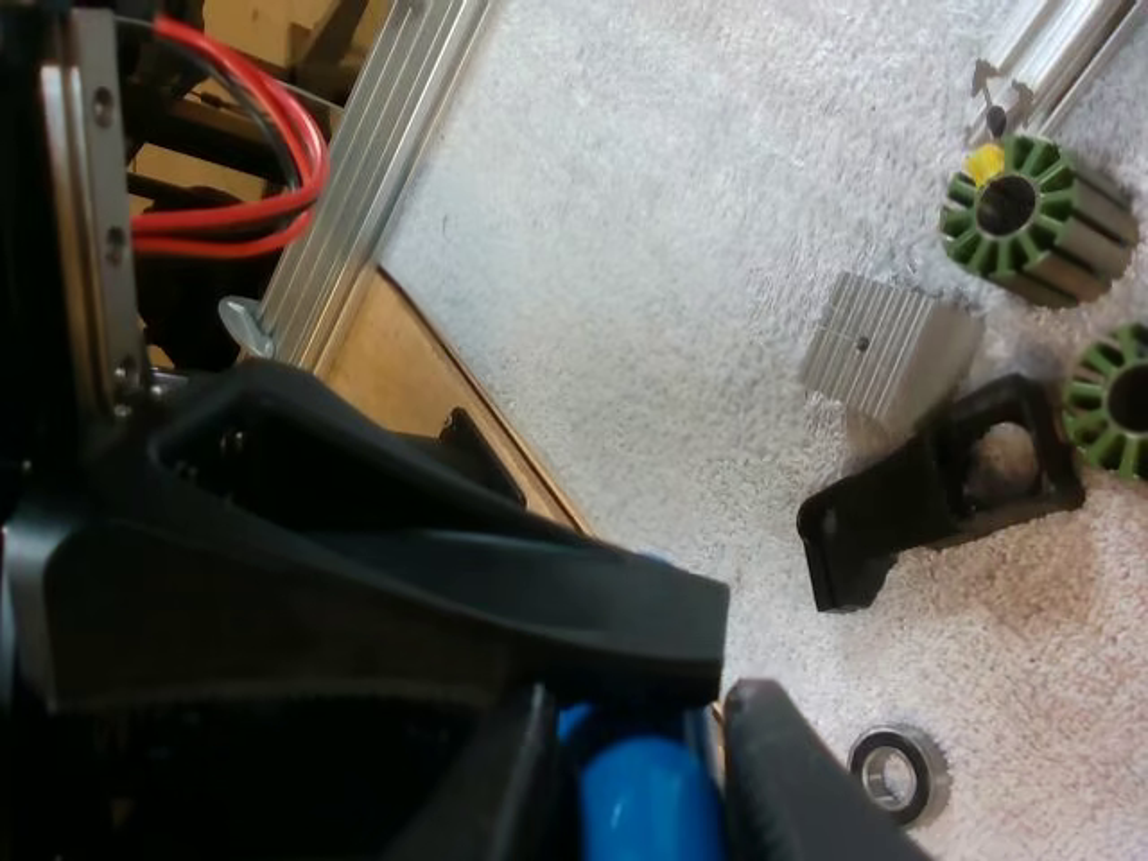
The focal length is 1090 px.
> What's the minimum gripper opening that fits around the finned block at column 890, row 343? I need it in inches. Digits only.
1.8
> What's the z-distance of the finned block at column 890, row 343 from the camera? I need it in inches. Digits only.
13.3
> How distant is the finned block at column 890, row 343 from the black bracket at column 940, row 487? I need it in inches. Digits only.
1.8
